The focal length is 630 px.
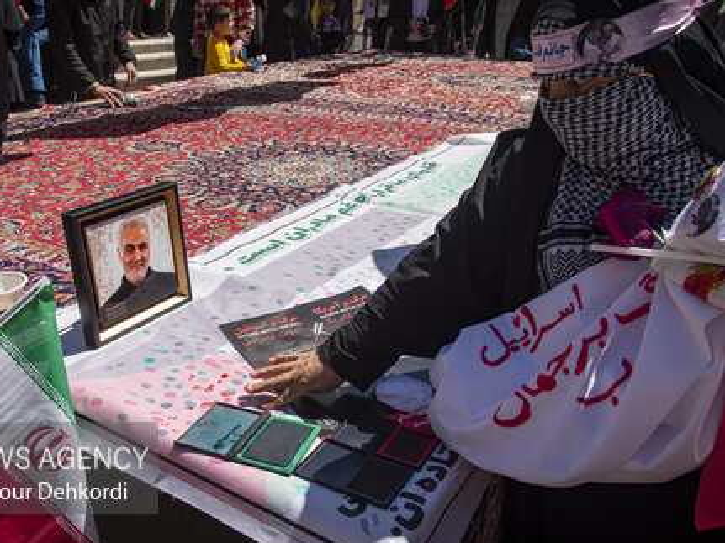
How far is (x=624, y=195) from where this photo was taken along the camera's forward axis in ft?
3.79

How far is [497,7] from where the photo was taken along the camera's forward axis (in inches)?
379

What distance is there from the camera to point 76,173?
2966 millimetres

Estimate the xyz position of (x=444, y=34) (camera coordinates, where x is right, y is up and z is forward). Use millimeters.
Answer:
(1241, 3626, 9673)

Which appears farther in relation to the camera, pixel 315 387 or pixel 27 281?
pixel 27 281

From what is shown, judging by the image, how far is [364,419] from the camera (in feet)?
4.11

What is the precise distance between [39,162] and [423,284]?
2.65 m

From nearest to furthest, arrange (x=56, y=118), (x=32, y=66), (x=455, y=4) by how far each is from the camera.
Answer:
(x=56, y=118) < (x=32, y=66) < (x=455, y=4)

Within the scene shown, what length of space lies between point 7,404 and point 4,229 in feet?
5.20

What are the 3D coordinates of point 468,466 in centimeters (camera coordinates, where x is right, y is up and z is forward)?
(19, -36, 117)

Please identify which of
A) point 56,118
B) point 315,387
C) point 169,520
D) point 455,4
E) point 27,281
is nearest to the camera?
point 315,387

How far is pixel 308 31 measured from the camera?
27.1 feet

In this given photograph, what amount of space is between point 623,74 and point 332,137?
281cm

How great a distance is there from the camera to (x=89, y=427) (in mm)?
1249

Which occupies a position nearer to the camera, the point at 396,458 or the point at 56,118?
the point at 396,458

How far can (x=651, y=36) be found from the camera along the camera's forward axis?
3.71ft

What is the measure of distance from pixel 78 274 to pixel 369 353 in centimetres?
65

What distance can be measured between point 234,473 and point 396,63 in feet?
21.7

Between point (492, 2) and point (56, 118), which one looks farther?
point (492, 2)

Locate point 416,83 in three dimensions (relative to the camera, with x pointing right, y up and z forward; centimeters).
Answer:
(48, 172, 574)

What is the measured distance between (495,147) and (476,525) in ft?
2.59

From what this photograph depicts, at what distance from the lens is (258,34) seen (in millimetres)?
8743

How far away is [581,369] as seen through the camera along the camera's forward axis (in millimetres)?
1049
